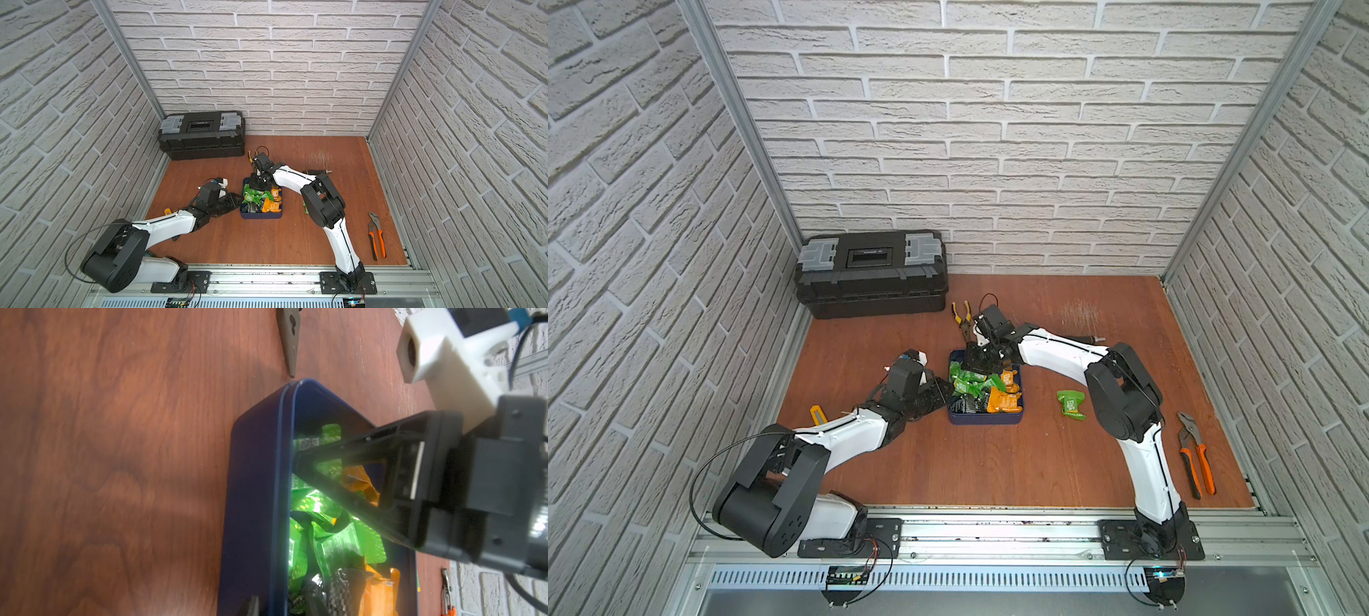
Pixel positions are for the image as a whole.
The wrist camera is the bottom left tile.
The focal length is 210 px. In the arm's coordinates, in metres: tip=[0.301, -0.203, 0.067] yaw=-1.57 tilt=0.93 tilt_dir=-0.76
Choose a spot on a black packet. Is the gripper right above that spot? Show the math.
Black packet: at (342, 594)
Spot straight below the gripper: (285, 602)
Offset right in the image: about 0.085 m
Offset up in the image: about -0.021 m, after correcting for the viewing angle (in raw pixels, the point is above the landing spot)
Image right, in the arm's axes = (cos(yaw), sin(yaw)) = (cos(-1.57), sin(-1.57)) = (0.001, -1.000)
Image up, in the arm's axes = (-sin(yaw), cos(yaw)) = (1.000, 0.001)
Move = offset right * image right + offset up * image up = 0.085 * (0.001, -1.000) + (-0.021) * (1.000, 0.001) = (-0.021, -0.085) m
New position = tip + move = (0.301, -0.203) + (-0.021, -0.085) = (0.280, -0.288) m
Length of the move = sqrt((-0.021)^2 + (-0.085)^2) = 0.088 m
Lined up (within 0.02 m)? 0.088 >= 0.02, so no
